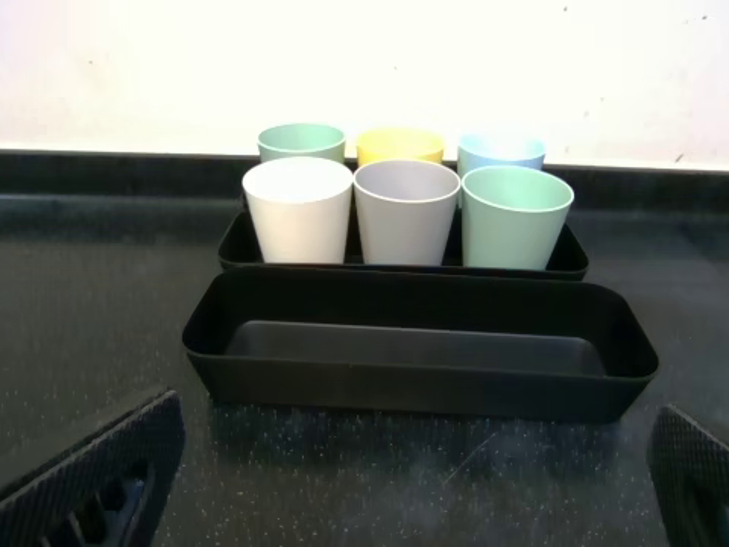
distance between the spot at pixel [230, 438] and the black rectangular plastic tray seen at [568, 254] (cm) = 26.4
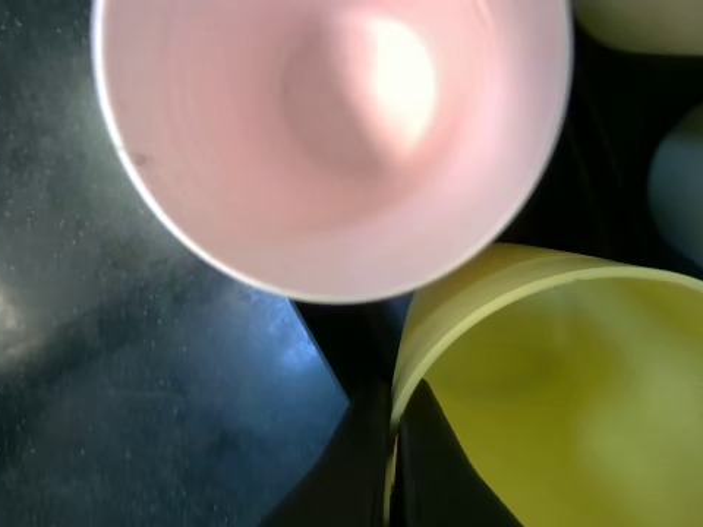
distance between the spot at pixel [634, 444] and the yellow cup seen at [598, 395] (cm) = 1.7
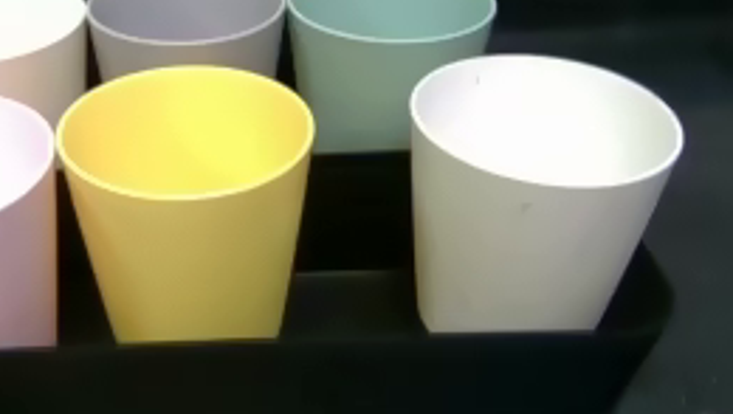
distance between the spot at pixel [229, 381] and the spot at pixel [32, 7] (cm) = 17.7
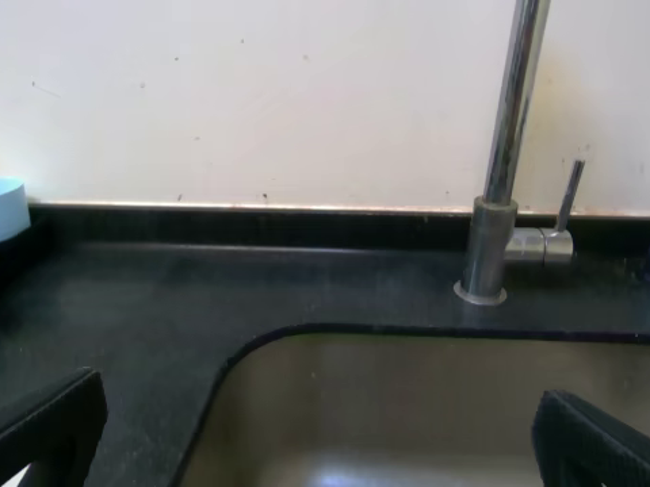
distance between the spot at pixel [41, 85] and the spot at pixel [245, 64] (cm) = 23.7
